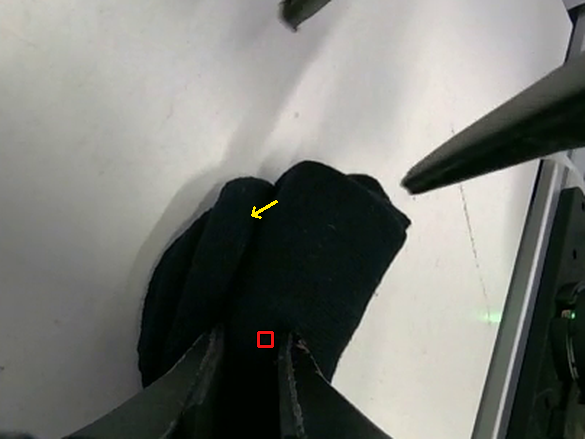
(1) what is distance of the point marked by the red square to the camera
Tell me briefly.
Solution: 14 cm, roughly.
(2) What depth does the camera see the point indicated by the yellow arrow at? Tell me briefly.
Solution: Its depth is about 15 cm.
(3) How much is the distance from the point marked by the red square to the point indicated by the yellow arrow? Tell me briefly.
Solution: It's about 3 cm.
